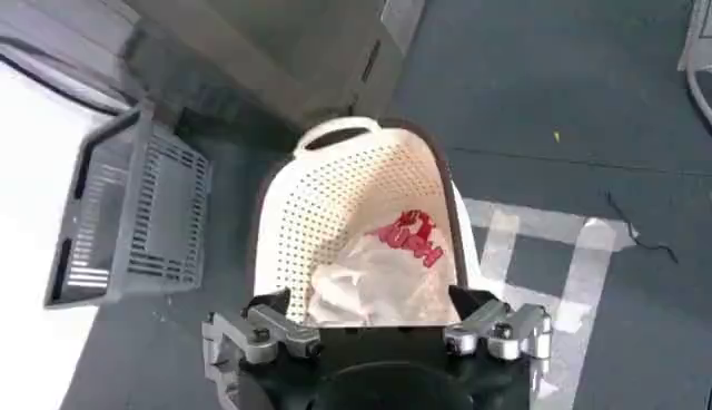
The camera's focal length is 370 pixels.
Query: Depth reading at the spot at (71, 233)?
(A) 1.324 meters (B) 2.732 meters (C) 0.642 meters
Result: C
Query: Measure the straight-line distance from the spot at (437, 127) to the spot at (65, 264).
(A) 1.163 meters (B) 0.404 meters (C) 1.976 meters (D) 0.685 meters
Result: D
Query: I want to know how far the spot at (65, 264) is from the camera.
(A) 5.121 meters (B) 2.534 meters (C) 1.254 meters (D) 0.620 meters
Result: D
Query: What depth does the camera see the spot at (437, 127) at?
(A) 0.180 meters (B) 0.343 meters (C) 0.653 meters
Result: C
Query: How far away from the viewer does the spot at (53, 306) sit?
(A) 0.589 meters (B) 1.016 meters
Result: A
